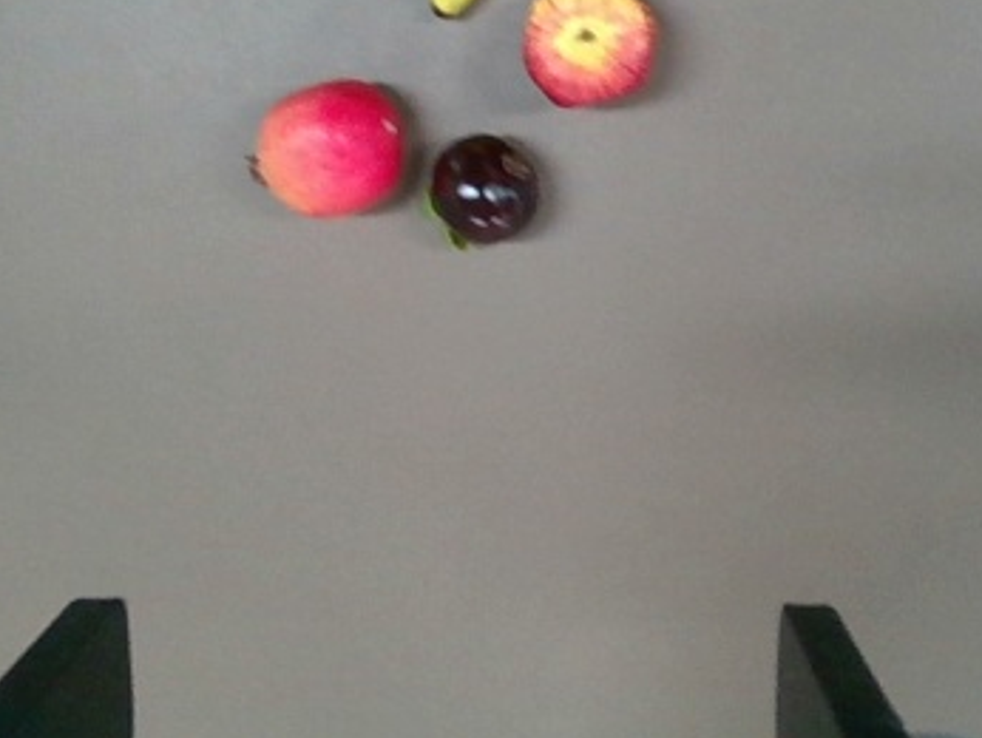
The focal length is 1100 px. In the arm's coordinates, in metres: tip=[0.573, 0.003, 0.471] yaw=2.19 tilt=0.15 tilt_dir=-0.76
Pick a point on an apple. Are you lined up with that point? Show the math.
Apple: at (591, 43)
Spot straight below the gripper: (625, 256)
Gap right in the picture ≈ -0.012 m
Gap up in the picture ≈ 0.116 m
Picture right, in the arm's axes = (cos(yaw), sin(yaw)) = (cos(2.19), sin(2.19)) = (-0.580, 0.814)
Picture up, in the arm's axes = (-sin(yaw), cos(yaw)) = (-0.814, -0.580)
Move = gap right · picture right + gap up · picture up = -0.012 · (-0.580, 0.814) + 0.116 · (-0.814, -0.580) = (-0.087, -0.077) m
New position = tip + move = (0.573, 0.003) + (-0.087, -0.077) = (0.486, -0.074) m
Length of the move = √((-0.087)² + (-0.077)²) = 0.116 m
Lined up (within 0.02 m)? 0.116 ≥ 0.02, so no
